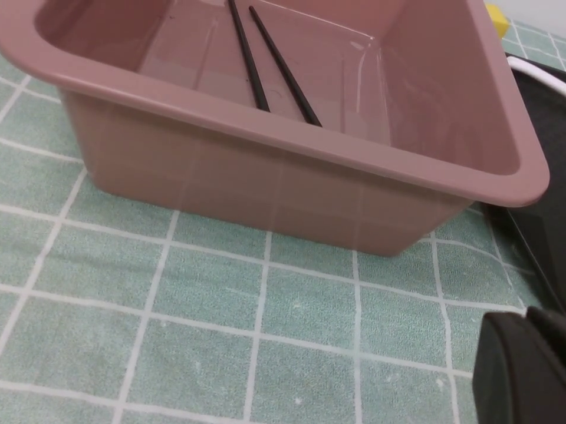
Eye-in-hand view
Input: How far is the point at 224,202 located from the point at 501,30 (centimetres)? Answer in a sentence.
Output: In the real scene, the point at 224,202 and the point at 501,30 are separated by 35.2 centimetres, point to point.
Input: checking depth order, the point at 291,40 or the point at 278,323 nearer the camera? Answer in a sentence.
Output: Between the point at 278,323 and the point at 291,40, the nearer to the camera turns out to be the point at 278,323.
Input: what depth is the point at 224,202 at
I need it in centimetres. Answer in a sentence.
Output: The point at 224,202 has a depth from the camera of 25.0 centimetres.
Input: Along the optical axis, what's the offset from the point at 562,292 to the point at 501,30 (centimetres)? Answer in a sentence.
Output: The point at 501,30 is farther from the camera than the point at 562,292 by 18.1 centimetres.
